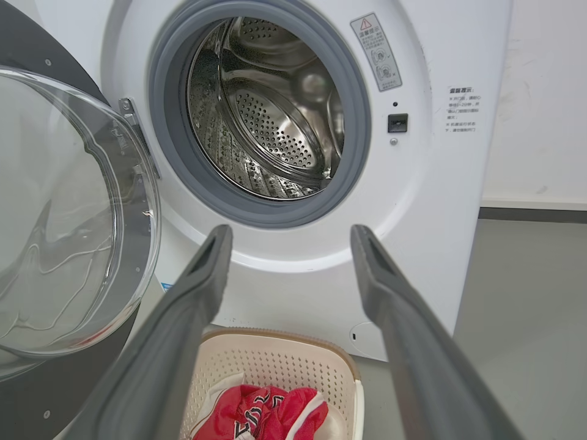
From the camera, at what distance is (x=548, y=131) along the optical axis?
0.780m

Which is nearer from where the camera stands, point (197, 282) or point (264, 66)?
point (197, 282)

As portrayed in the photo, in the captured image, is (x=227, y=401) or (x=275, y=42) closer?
(x=227, y=401)

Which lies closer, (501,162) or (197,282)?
(197,282)

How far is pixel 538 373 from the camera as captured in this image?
1.798 ft

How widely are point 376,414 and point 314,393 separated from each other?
12.5 centimetres

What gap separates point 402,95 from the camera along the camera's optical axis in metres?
0.344

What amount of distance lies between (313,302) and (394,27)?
429 mm

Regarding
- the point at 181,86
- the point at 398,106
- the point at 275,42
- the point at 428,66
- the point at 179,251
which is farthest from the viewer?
the point at 275,42

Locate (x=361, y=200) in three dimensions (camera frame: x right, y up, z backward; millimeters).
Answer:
(95, 28, -431)

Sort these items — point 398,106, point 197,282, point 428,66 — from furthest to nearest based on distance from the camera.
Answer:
1. point 398,106
2. point 428,66
3. point 197,282

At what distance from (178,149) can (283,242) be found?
235 mm

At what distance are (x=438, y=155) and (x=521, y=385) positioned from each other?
481 millimetres

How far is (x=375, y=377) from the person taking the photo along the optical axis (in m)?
0.586

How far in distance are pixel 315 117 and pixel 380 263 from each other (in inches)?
28.67

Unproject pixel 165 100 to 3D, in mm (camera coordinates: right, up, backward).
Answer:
(-196, 183, -453)

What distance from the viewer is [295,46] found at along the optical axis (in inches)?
26.52

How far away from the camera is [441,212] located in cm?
38.3

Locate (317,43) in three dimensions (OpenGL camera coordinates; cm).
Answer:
(2.6, 20.1, -34.1)

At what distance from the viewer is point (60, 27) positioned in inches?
16.28

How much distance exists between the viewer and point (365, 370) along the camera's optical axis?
1.967 ft

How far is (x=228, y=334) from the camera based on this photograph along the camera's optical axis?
1.776ft
